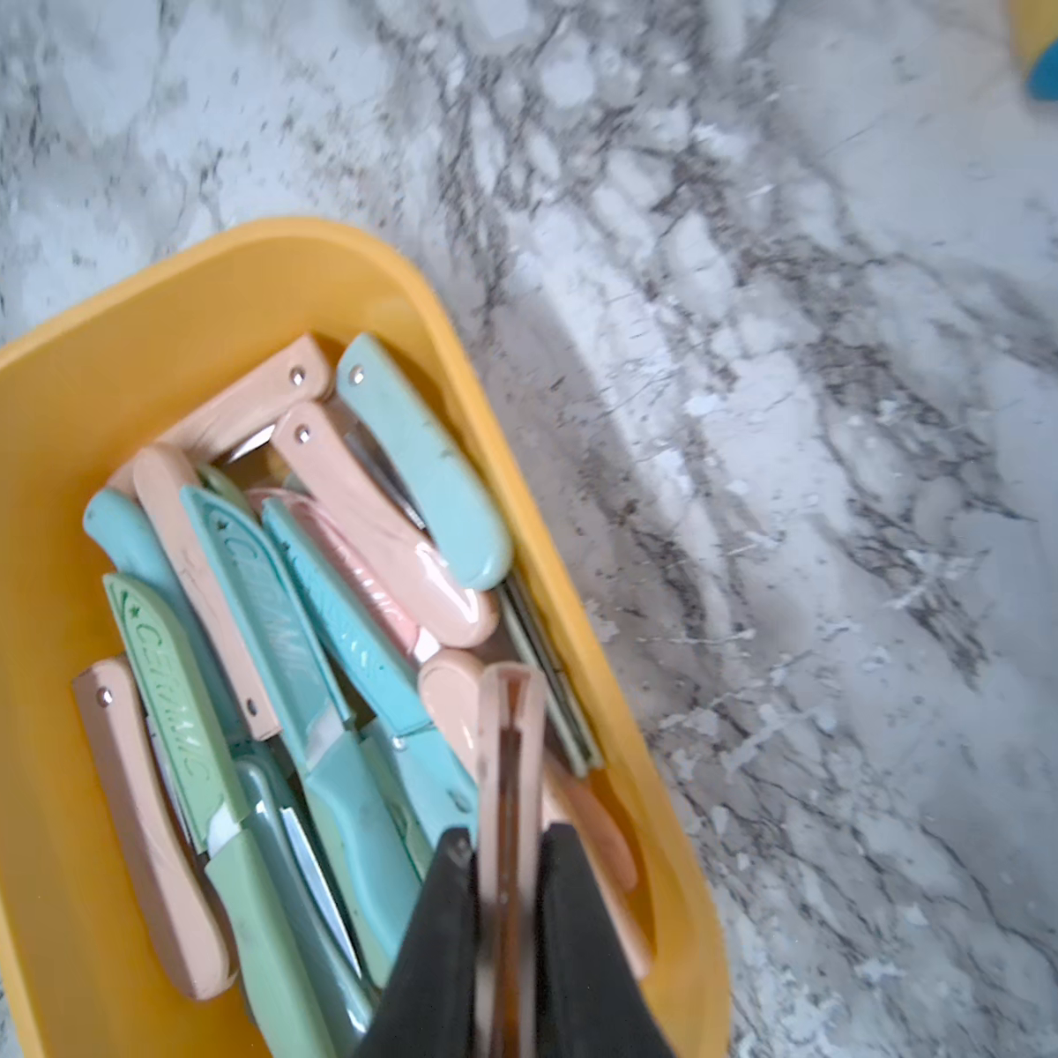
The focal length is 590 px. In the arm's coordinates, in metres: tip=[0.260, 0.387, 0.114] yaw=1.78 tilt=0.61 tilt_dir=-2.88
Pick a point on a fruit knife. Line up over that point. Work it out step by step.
Fruit knife: pixel (510, 733)
Where the gripper would land: (495, 864)
Gap right in the picture ≈ 0.003 m
Gap up in the picture ≈ 0.023 m
Picture right, in the arm's axes = (cos(yaw), sin(yaw)) = (cos(1.78), sin(1.78)) = (-0.208, 0.978)
Picture up, in the arm's axes = (-sin(yaw), cos(yaw)) = (-0.978, -0.208)
Move = gap right * picture right + gap up * picture up = 0.003 * (-0.208, 0.978) + 0.023 * (-0.978, -0.208) = (-0.023, -0.002) m
Goal = tip + move = (0.260, 0.387) + (-0.023, -0.002) = (0.237, 0.385) m
Length of the move = sqrt((-0.023)^2 + (-0.002)^2) = 0.023 m
Already lined up (within 0.02 m)? 0.023 >= 0.02, so no
